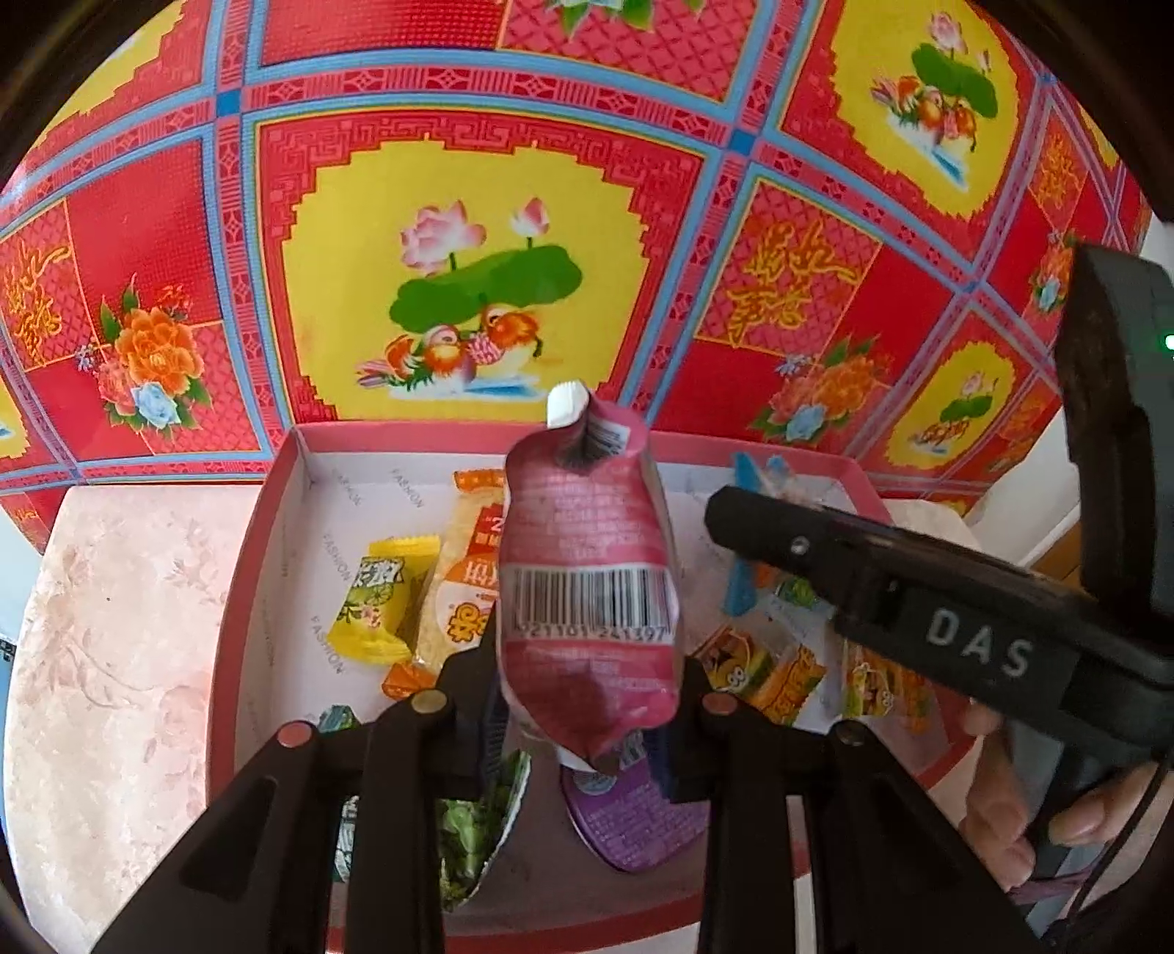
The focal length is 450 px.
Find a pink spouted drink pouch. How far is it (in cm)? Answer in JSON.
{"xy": [588, 588], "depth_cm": 8.0}
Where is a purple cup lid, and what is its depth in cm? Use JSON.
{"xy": [631, 814], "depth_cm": 11.5}
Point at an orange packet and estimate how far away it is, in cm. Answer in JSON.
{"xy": [461, 579], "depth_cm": 14.7}
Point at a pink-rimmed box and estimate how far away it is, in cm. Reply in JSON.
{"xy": [241, 588], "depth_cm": 11.6}
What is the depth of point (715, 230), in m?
0.128
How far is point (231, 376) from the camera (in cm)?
13.3
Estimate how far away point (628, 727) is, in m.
0.074
